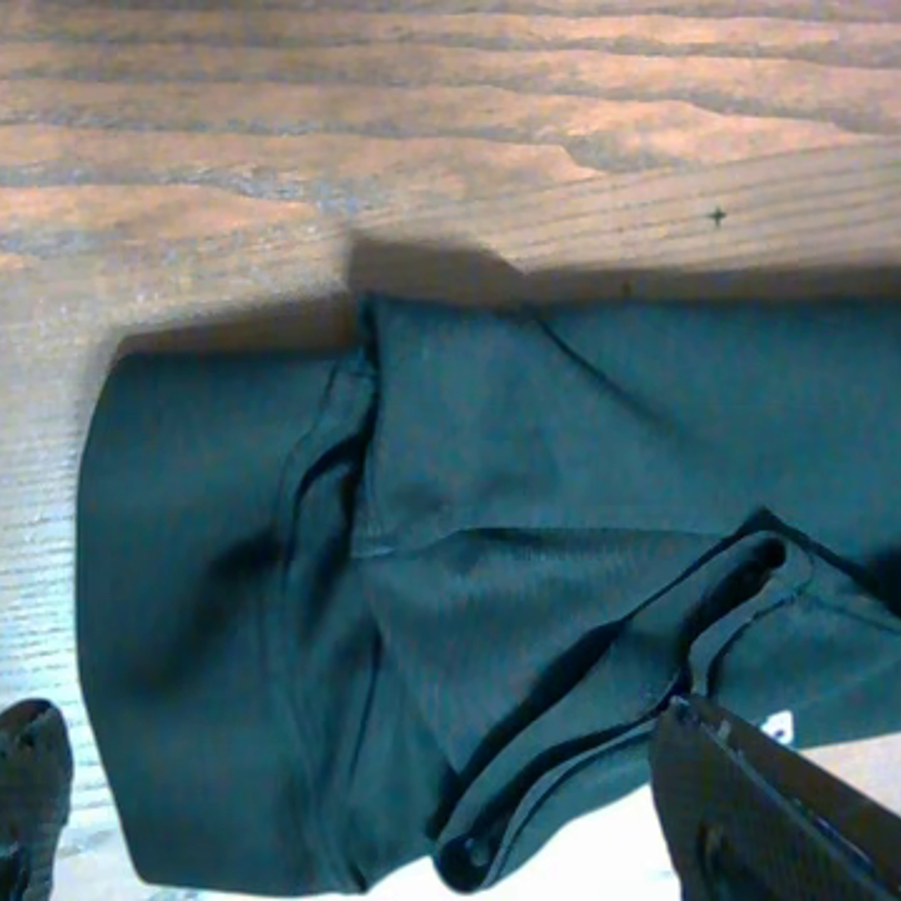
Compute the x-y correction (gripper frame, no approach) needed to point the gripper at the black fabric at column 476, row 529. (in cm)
Right 3.5 cm, down 5.9 cm.
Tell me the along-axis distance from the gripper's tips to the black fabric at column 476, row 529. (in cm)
Around 14.4 cm.
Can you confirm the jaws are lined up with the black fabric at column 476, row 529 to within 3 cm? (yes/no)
No.
